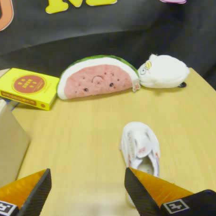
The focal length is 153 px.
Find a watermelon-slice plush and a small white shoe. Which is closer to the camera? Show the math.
Watermelon-slice plush: at (97, 77), depth ≈ 51.0 cm
Small white shoe: at (141, 149), depth ≈ 25.9 cm
Depths: 25.9 < 51.0
Closer: small white shoe
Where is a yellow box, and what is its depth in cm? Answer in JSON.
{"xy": [26, 87], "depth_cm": 56.1}
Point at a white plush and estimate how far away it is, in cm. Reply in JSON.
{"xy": [164, 71], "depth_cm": 48.3}
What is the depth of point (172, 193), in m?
0.081
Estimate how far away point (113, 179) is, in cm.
28.7
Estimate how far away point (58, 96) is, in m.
0.566
